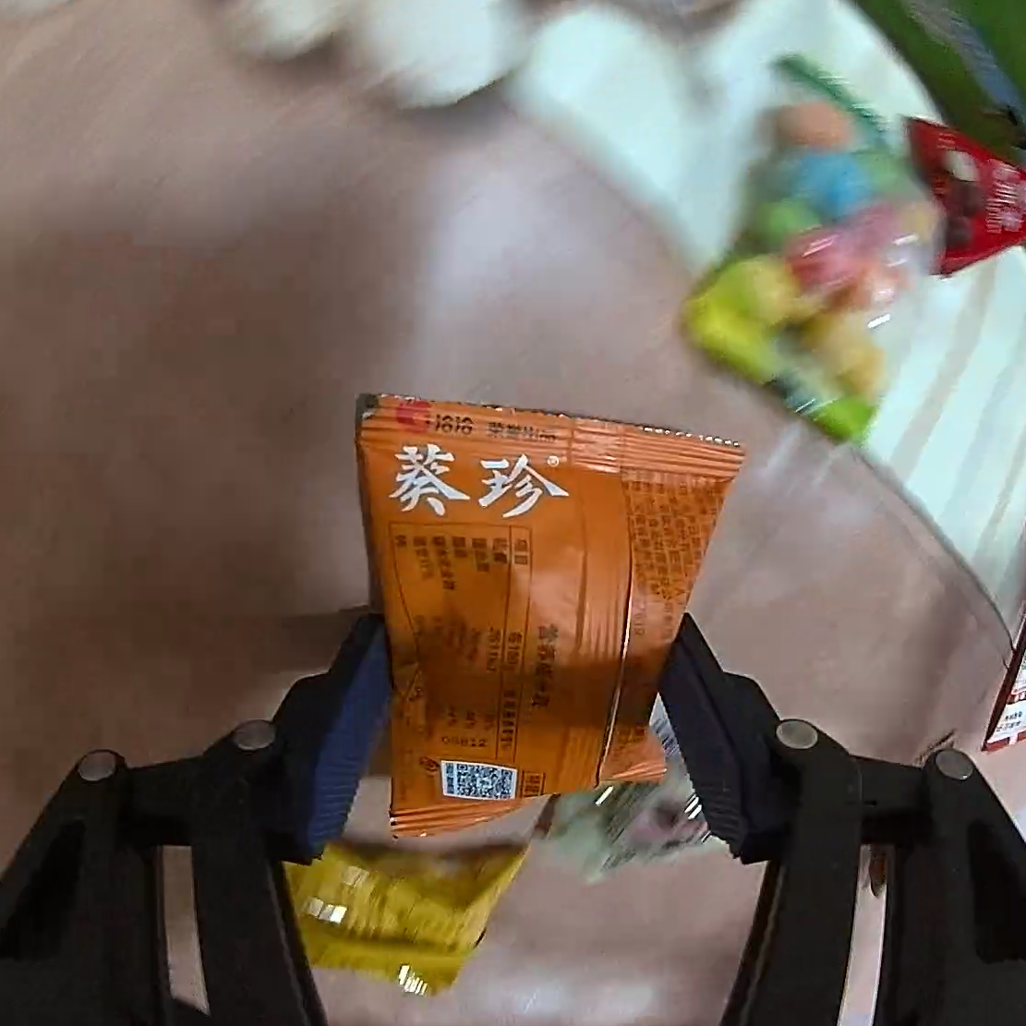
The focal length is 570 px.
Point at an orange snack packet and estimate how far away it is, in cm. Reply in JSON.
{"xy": [536, 586], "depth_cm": 10.0}
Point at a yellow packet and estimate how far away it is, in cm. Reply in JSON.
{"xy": [397, 910], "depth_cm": 14.4}
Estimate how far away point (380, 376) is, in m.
0.12
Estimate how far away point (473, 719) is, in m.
0.11
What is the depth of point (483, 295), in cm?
12.5
